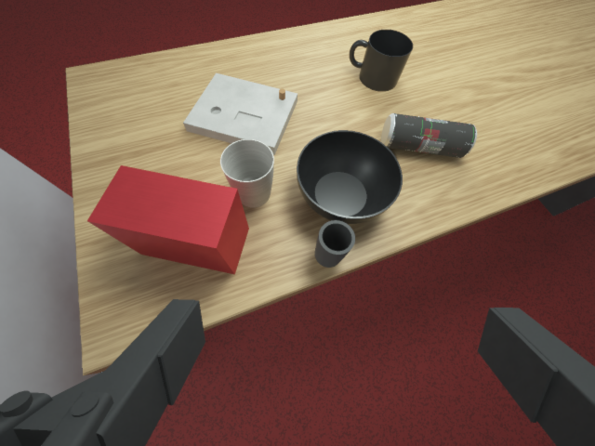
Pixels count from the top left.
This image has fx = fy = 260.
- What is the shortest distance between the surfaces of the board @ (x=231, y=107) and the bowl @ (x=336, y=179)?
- roughly 6.2 cm
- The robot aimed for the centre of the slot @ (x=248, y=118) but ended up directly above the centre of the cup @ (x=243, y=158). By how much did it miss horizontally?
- roughly 13.4 cm
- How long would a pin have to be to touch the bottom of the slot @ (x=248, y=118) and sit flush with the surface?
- roughly 0.4 cm
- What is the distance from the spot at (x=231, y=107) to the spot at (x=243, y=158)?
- roughly 13.6 cm
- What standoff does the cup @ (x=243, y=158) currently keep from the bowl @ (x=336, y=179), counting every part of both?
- roughly 3.0 cm
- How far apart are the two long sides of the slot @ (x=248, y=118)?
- roughly 2.1 cm
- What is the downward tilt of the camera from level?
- roughly 65°
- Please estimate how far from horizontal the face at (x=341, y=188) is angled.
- roughly 0°
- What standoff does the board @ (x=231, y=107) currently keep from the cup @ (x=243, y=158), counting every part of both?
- roughly 5.0 cm
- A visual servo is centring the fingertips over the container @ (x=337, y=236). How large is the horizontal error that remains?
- roughly 11.3 cm
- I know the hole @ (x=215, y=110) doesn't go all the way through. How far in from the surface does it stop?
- roughly 0.7 cm
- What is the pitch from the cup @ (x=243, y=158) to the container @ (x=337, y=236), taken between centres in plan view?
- roughly 14.4 cm
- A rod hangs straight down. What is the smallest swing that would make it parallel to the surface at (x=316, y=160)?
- roughly 31°
